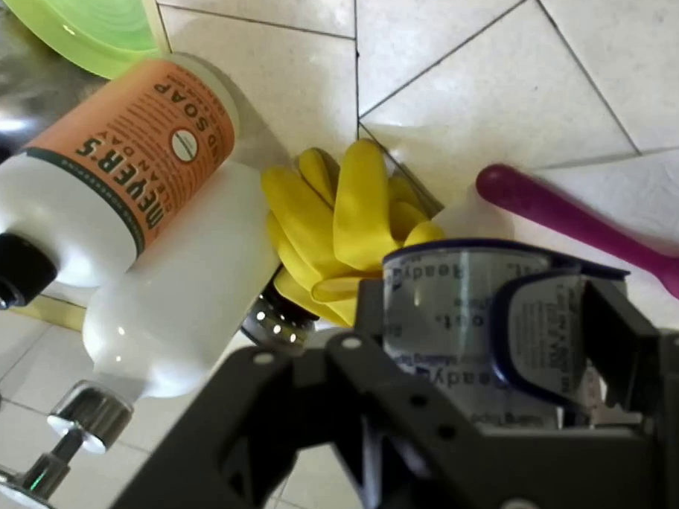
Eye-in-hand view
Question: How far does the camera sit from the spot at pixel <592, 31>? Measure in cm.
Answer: 21.3 cm

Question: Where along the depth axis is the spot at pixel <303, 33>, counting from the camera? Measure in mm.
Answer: 264 mm

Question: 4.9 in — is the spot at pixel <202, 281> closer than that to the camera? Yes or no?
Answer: no

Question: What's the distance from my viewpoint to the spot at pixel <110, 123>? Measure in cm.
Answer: 25.5 cm

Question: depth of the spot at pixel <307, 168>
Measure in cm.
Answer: 30.6 cm

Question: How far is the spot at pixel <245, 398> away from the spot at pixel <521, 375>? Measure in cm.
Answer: 7.1 cm

